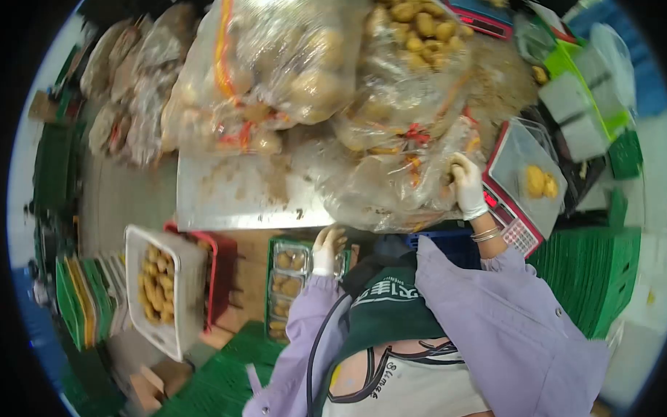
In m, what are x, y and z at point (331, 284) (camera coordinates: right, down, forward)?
(-0.006, 0.152, 0.430)

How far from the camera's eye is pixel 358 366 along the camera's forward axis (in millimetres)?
202

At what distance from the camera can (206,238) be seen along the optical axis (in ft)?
3.368

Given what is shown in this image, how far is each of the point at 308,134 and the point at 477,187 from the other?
1.448 feet

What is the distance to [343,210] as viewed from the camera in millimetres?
526

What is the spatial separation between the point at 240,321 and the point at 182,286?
0.746m

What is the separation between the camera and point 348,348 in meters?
0.238

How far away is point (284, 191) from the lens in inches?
23.27

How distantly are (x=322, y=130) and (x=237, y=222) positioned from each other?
0.348 meters

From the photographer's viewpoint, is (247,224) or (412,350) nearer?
(412,350)

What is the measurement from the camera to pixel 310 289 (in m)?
0.420

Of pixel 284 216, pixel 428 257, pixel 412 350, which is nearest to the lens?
pixel 412 350

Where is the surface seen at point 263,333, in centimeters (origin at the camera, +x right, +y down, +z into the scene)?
(-40.3, 69.0, 106.4)

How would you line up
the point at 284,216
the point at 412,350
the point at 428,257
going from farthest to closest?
the point at 284,216
the point at 428,257
the point at 412,350

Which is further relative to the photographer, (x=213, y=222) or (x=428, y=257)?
(x=213, y=222)

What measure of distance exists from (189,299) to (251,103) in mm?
984

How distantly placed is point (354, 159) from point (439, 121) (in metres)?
0.233

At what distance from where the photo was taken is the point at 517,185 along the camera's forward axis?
421 millimetres

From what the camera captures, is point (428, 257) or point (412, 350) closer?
point (412, 350)

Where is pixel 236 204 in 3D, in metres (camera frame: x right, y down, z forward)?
(-0.279, -0.013, 0.601)

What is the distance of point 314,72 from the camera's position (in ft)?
0.885

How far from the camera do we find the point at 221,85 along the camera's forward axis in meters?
0.261

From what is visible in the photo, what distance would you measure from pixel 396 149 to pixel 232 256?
3.818 ft
